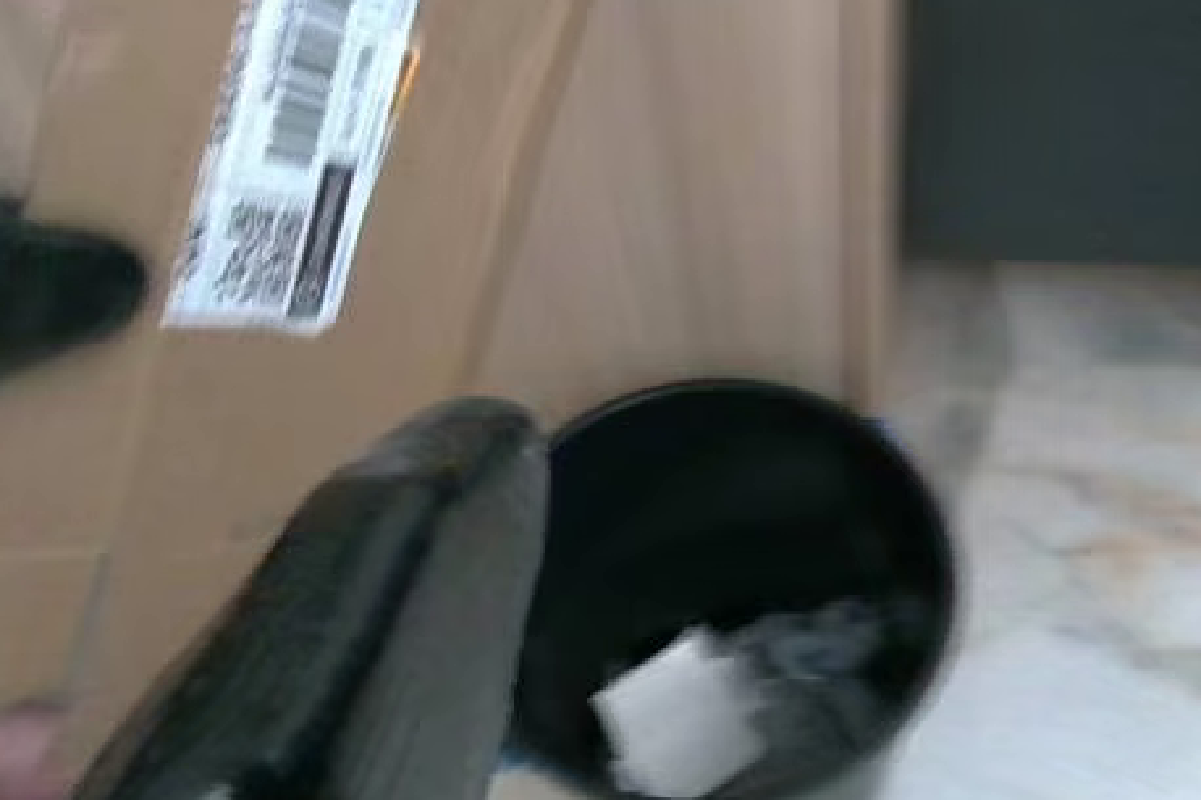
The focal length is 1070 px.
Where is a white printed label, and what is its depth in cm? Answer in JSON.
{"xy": [321, 38], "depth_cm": 20.7}
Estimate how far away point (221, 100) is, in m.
0.201
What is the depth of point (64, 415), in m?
0.216
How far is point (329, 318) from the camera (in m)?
0.241
